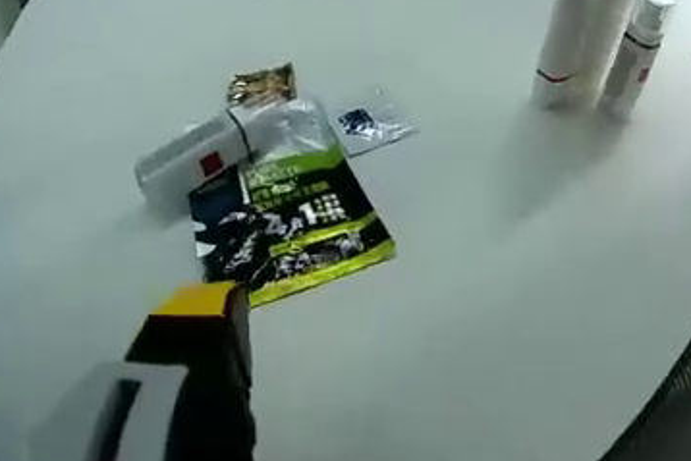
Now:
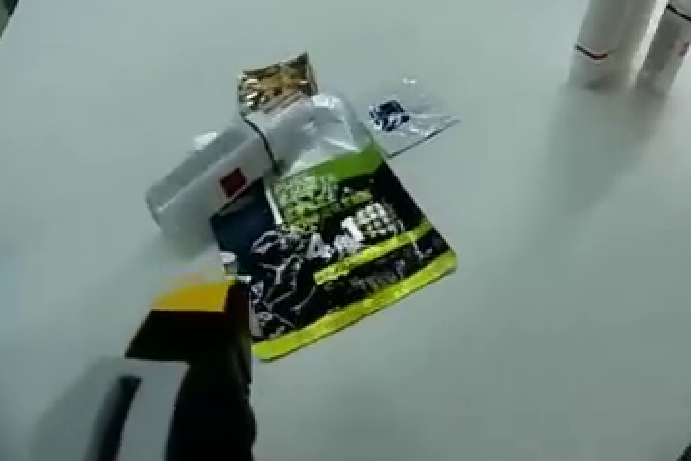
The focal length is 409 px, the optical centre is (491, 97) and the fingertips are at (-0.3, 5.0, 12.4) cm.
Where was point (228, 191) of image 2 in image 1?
[206, 171]
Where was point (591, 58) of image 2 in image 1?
[550, 82]
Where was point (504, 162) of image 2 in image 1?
[455, 170]
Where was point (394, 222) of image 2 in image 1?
[345, 211]
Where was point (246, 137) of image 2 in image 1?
[226, 127]
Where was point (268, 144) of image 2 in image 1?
[245, 136]
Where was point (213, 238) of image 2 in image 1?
[189, 210]
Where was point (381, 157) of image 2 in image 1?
[342, 156]
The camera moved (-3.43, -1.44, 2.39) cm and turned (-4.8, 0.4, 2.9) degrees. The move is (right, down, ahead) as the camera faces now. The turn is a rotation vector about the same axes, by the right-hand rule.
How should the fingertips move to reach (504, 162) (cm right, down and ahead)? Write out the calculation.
Same point in image 1: (455, 170)
Lens distortion: small
With the camera's turn undone = (455, 170) rotated by (4.8, -0.4, -2.9) degrees = (455, 137)
Shift in x = 455 - 504 = -49 px
Pixels from centre = 455 - 491 = -36 px
Depth = (focal length * move right - pixels from centre * move ahead) / shift = (409 * (-3.43) - (-36) * 2.39) / (-49) = (-1402.87 - (-86.04)) / (-49) = -1316.83 / (-49) = 26.9 cm
Right of the camera = (x - centre x) * depth / focal length = (504 - 491) * 26.9 / 409 = 0.9 cm
Down from the camera = (y - centre y) * depth / focal length = (162 - 97) * 26.9 / 409 = 4.3 cm
Offset = (right, down, depth) - fingertips = (0.9, 4.3, 26.9) - (-0.3, 5.0, 12.4) = (1.2, -0.7, 14.5) cm
Between the fingers? no
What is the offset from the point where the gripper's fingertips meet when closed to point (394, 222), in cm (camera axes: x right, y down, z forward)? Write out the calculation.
Same point in image 1: (345, 211)
Lens distortion: too large to triangulate
Estimated depth: about 21.6 cm
Right of the camera: about -5.4 cm
Down from the camera: about 7.0 cm
Offset = (right, down, depth) - fingertips = (-5.4, 7.0, 21.6) - (-0.3, 5.0, 12.4) = (-5.1, 2.0, 9.2) cm
Between the fingers? no
